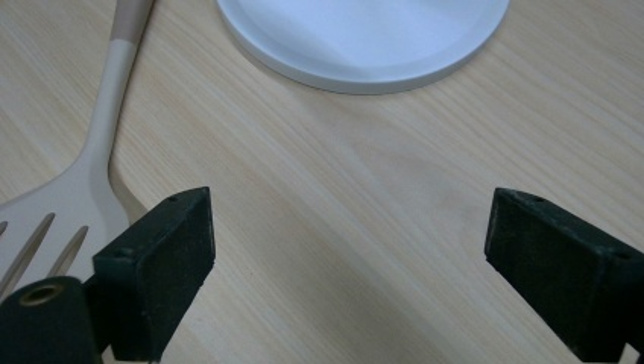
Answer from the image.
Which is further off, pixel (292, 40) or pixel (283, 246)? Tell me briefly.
In this photo, of pixel (292, 40) and pixel (283, 246), the more distant one is pixel (292, 40).

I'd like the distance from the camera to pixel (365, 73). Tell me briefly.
The distance between the lens and pixel (365, 73) is 19.9 centimeters.

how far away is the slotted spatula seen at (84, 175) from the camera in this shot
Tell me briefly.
The estimated depth of the slotted spatula seen at (84, 175) from the camera is 18.4 centimeters.

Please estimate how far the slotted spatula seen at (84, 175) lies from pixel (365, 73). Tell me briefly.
The distance separating the slotted spatula seen at (84, 175) and pixel (365, 73) is roughly 17.2 centimeters.

